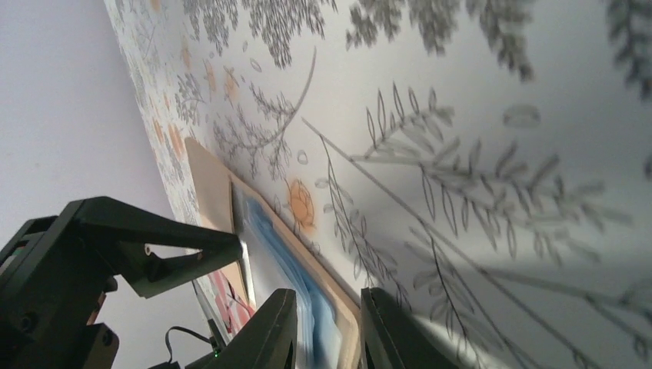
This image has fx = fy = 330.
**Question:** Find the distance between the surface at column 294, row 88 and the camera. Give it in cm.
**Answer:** 9.8 cm

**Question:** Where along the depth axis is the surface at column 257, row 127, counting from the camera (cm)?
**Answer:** 13.3 cm

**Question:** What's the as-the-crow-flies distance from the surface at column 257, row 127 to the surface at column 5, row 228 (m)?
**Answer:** 0.735 m

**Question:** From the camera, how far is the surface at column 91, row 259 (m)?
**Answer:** 0.172 m

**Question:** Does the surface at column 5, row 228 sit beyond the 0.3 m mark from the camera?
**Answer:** Yes

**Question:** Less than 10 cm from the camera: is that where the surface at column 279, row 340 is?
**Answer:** Yes

